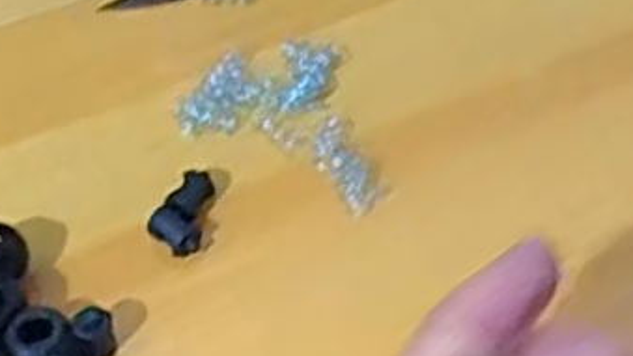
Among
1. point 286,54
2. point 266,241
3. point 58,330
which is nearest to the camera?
point 58,330

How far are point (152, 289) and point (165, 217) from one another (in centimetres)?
2.0

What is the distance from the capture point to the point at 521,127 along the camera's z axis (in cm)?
34.3

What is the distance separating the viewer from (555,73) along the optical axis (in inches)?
13.96

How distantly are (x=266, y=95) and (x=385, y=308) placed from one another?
7.7cm

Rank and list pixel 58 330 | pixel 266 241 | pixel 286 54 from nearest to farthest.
pixel 58 330 < pixel 266 241 < pixel 286 54

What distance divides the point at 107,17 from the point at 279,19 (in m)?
0.05

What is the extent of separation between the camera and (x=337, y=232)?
1.042 ft

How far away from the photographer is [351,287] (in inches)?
12.11

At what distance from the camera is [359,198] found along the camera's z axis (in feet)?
1.05

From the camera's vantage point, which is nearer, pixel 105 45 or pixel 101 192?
pixel 101 192

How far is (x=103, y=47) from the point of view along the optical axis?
35.9 cm

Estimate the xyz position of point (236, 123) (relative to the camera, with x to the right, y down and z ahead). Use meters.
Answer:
(-0.023, -0.015, 0.339)

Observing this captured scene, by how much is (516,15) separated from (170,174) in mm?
119

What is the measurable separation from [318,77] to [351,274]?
0.218ft

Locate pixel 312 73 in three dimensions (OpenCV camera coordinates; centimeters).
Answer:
(-0.1, -3.0, 34.7)

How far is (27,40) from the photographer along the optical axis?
1.185 feet

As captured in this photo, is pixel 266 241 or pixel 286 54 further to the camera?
pixel 286 54

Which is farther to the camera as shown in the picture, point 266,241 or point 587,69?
point 587,69

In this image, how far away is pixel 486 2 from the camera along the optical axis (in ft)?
1.22

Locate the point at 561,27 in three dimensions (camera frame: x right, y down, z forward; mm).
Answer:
(74, -46, 366)

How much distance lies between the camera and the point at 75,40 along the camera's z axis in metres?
0.36

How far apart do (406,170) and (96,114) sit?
0.09m
